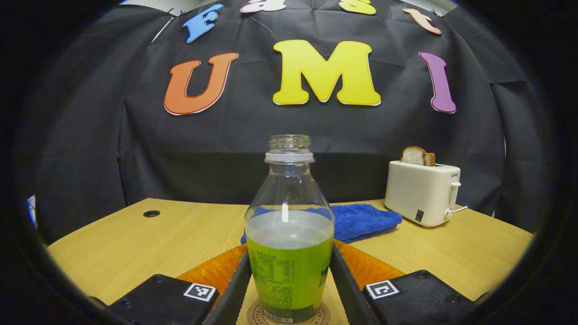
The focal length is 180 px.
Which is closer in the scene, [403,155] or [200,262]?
[200,262]

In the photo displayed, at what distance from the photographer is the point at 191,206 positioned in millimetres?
457

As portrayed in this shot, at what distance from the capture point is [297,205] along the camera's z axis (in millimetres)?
97

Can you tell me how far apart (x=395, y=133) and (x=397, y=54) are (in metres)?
0.367

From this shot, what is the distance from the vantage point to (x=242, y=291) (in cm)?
8.3

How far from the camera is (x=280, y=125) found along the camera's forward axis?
0.480 metres

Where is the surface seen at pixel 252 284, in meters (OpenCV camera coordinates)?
(-0.048, 0.178, 0.177)

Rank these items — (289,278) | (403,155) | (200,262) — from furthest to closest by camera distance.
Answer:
(403,155) > (200,262) > (289,278)

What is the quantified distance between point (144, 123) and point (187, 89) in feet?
0.734

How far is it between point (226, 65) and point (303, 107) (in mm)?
323

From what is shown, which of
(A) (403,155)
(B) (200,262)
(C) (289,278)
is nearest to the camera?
(C) (289,278)

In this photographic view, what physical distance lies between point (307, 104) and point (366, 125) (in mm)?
184

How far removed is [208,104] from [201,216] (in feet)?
1.238

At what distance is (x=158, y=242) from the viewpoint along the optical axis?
0.770ft

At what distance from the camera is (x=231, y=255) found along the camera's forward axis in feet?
0.364

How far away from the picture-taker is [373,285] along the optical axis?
0.202 ft

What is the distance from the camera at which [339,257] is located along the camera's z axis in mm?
105

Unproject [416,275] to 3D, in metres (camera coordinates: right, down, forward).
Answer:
(0.071, 0.070, 0.059)

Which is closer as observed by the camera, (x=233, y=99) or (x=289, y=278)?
(x=289, y=278)

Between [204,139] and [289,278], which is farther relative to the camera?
[204,139]

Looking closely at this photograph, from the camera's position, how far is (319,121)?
1.566 ft

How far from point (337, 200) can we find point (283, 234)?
1.482ft

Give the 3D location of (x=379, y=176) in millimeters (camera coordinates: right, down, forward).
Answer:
(278, 47, 498)
